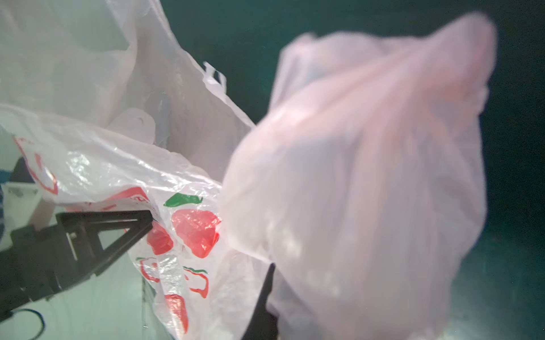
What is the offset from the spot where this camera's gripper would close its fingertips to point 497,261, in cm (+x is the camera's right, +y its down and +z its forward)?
(10.2, -0.8, -0.6)

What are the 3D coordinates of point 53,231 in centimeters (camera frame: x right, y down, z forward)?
(-20.0, 5.4, 16.9)

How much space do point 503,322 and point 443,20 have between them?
13.8cm

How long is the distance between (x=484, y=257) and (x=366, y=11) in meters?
0.14

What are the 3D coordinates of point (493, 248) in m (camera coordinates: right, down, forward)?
(0.100, 0.036, 0.089)

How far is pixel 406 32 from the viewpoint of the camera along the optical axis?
10.4cm

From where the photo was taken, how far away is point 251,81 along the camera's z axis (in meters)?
0.19

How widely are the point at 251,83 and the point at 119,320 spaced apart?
73.6cm

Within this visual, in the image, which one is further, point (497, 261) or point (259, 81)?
point (259, 81)

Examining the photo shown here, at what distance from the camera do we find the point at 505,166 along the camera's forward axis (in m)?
0.09

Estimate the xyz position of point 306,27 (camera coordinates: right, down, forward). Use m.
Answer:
(0.020, -0.095, 0.140)

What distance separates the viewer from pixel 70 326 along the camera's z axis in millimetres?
455

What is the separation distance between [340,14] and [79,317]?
757mm

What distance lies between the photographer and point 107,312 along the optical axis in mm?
503

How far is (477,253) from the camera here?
3.65 inches

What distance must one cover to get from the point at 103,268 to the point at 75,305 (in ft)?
1.39

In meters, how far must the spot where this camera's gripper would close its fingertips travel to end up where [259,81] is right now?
0.15

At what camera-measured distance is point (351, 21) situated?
120mm

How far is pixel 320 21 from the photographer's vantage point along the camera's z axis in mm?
133

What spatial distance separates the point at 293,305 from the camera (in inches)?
2.63

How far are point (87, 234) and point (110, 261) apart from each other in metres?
0.04
